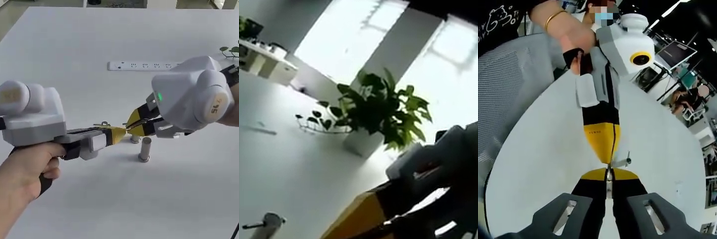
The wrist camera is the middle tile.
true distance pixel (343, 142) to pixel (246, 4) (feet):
16.8
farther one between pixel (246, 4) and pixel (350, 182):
pixel (246, 4)
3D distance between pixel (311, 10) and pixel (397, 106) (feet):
14.9
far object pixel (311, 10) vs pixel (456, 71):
pixel (311, 10)
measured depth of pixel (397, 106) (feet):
2.8
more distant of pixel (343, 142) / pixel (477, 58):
pixel (477, 58)
